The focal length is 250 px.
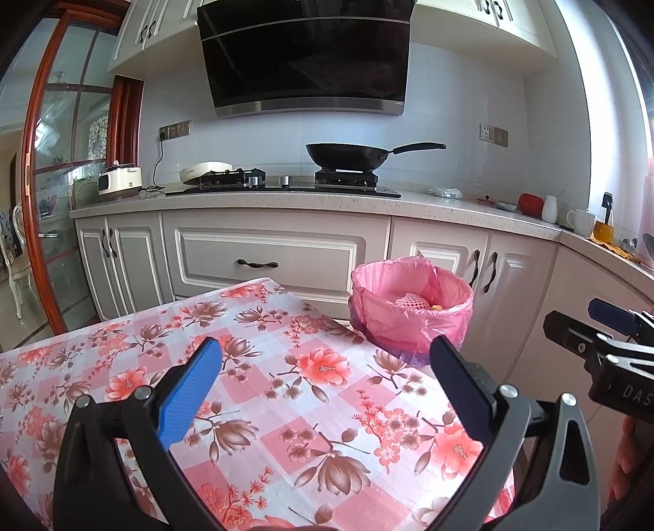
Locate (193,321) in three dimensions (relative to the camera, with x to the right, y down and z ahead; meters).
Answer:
(-0.244, 0.097, 0.412)

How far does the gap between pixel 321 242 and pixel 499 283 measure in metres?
0.556

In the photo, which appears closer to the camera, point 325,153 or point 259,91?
point 325,153

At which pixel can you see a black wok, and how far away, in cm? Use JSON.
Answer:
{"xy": [347, 157], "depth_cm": 76.3}

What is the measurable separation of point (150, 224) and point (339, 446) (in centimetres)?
88.8

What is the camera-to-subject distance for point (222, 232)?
0.708 metres

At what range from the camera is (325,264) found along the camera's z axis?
2.291 ft

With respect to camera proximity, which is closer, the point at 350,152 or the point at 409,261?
the point at 409,261

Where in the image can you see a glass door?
(61, 184)

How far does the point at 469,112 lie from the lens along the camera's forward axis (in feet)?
2.986

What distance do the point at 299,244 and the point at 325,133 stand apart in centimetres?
68.8

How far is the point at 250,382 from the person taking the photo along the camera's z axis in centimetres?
29.7

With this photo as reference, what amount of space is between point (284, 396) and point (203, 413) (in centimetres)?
10.4

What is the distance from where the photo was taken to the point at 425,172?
1.068 metres

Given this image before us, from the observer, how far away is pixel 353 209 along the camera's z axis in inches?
23.72

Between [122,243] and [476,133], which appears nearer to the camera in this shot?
[122,243]

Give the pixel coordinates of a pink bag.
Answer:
(412, 306)

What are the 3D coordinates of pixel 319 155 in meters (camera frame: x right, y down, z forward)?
(-0.020, -0.380, 0.786)

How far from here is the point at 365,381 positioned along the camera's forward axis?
31.1 cm

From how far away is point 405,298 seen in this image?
539 millimetres

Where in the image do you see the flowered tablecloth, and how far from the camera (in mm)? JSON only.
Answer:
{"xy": [253, 368], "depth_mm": 323}
